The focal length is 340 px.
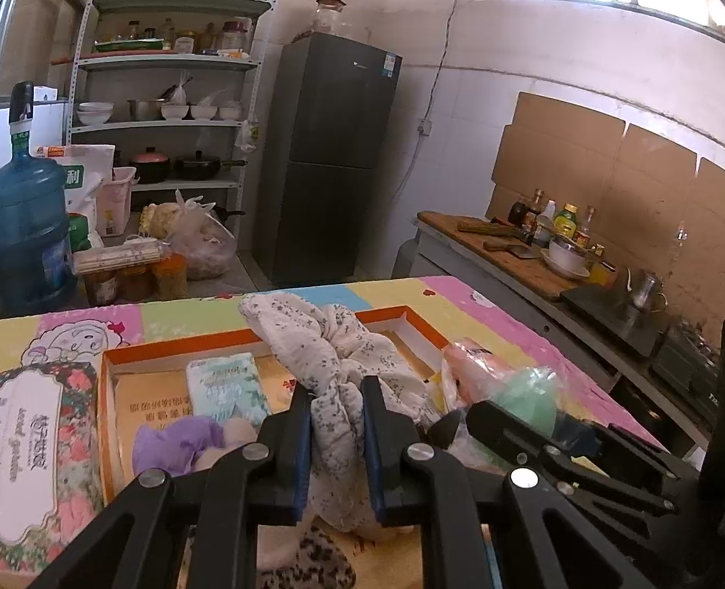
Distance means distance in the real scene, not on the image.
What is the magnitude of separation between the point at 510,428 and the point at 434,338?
204 mm

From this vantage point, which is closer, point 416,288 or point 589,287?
point 416,288

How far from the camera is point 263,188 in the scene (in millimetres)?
1928

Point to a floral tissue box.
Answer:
[32, 454]

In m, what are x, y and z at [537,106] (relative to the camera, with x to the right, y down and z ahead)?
(0.794, -0.835, 1.203)

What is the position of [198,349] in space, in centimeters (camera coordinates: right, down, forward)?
(-13.0, 4.3, 24.5)

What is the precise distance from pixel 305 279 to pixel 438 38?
1715 millimetres

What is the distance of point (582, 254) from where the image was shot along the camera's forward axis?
3.074 ft

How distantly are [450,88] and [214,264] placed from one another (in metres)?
1.555

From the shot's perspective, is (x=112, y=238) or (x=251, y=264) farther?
(x=251, y=264)

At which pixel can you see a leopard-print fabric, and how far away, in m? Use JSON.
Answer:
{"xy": [299, 576], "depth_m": 0.111}

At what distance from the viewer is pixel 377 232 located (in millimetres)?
2233

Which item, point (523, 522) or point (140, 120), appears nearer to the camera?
point (523, 522)

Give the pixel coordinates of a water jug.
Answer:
(25, 227)

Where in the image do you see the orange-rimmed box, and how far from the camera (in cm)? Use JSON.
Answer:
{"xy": [231, 339], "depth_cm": 26.1}

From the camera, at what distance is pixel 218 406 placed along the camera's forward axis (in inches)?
7.48

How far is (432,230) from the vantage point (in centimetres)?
112.0

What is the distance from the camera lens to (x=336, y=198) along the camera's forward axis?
6.144 ft

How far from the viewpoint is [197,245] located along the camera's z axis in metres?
0.859

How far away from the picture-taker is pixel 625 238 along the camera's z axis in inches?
39.33

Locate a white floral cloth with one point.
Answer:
(326, 344)

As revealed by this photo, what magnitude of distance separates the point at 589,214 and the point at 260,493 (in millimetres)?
1429

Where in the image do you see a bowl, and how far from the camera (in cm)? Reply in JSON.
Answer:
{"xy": [553, 243], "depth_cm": 98.8}
